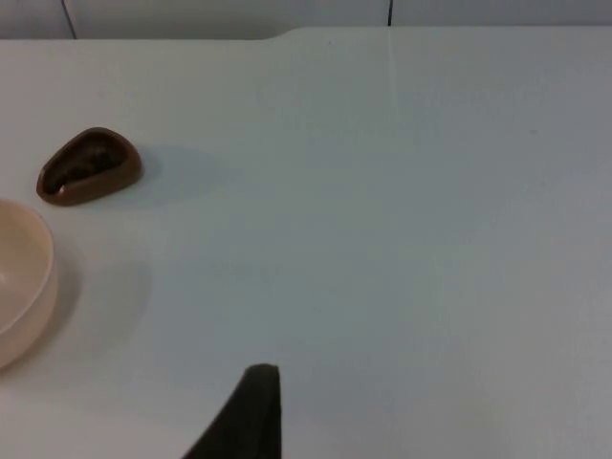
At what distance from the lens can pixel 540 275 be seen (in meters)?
0.47

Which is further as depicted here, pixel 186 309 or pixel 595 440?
pixel 186 309

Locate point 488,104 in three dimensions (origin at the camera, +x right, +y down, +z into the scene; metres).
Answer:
(0.194, -0.150, 0.620)

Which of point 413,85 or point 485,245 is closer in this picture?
point 485,245

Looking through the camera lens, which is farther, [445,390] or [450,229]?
[450,229]

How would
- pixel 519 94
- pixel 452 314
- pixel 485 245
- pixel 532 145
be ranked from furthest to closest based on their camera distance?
pixel 519 94 → pixel 532 145 → pixel 485 245 → pixel 452 314

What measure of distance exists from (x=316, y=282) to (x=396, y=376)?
10.1cm

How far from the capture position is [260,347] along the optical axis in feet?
1.42

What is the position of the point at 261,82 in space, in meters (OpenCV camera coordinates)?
(-0.048, -0.183, 0.654)

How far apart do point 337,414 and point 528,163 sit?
317 mm

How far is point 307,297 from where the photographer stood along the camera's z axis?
460 millimetres

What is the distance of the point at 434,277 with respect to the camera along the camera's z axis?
471mm

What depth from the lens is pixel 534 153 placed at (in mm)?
568

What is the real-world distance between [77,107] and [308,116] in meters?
0.25

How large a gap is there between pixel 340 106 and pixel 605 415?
38.5cm

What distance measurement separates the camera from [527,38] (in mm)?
704

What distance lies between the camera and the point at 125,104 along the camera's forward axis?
630 millimetres

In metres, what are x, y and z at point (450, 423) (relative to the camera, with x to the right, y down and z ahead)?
(0.097, 0.118, 0.391)

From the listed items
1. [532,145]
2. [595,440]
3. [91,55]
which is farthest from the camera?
[91,55]

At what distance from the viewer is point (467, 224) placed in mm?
509

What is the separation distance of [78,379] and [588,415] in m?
0.35

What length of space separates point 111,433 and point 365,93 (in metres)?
0.43

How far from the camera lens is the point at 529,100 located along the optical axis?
62.4cm
